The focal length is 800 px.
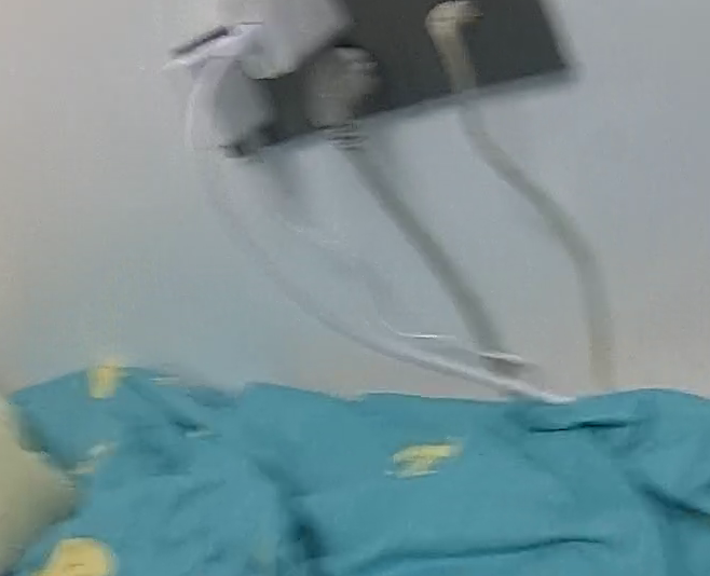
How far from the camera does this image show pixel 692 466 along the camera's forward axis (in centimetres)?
30.2

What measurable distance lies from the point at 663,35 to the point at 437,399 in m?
0.257

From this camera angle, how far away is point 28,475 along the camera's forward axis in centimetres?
54.0

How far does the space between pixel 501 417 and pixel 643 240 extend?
0.377 feet

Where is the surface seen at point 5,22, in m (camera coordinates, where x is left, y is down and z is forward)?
(0.280, -0.218, 0.576)

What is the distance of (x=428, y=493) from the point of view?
0.372m

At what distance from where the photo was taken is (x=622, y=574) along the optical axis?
0.909 feet

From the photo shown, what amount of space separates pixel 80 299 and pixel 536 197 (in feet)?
1.741

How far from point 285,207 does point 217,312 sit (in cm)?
15.6

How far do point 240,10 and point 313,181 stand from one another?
13.9cm

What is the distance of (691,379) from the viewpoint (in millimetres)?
397

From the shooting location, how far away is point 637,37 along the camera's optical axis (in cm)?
31.4

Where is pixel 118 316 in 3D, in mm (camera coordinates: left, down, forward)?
(226, 22, 746)

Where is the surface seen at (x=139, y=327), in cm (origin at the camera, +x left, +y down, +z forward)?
(20.1, 3.2, 73.3)

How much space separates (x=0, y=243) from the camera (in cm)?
82.2

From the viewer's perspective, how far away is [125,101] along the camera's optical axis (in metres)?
0.546

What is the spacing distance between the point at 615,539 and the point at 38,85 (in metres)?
0.542

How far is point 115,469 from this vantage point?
0.552 metres
